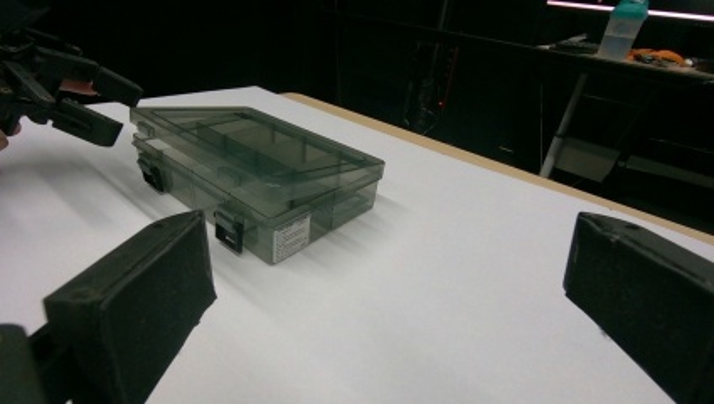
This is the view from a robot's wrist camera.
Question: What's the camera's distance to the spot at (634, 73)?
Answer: 99.2 cm.

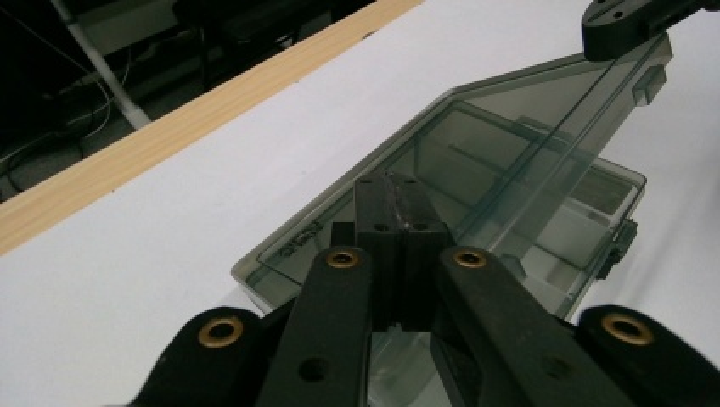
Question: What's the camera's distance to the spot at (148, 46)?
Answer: 179.3 cm.

